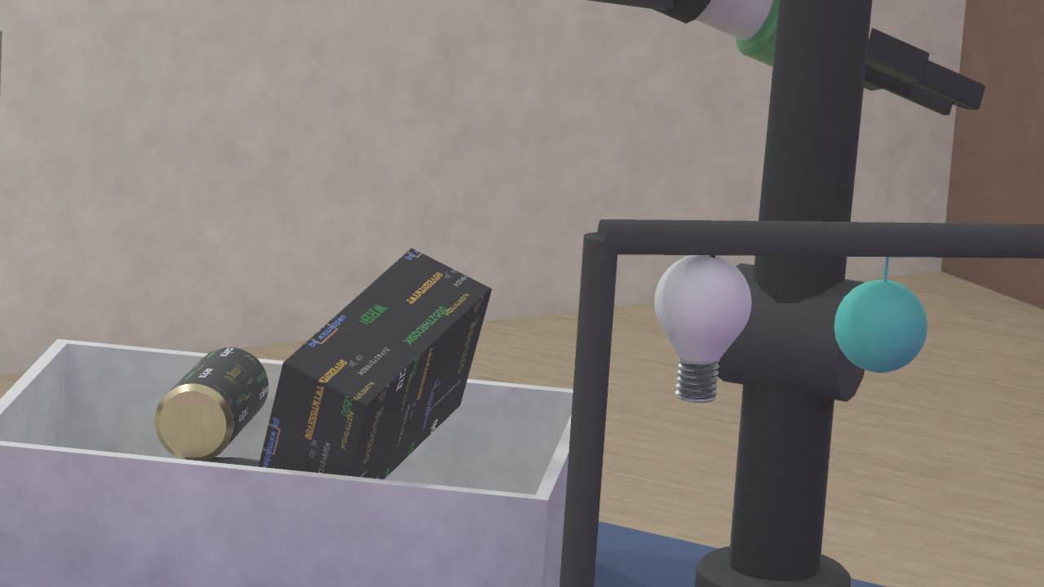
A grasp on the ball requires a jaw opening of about 0.2 ft.
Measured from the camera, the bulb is 8.0 ft away.
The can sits 8.9 ft from the camera.
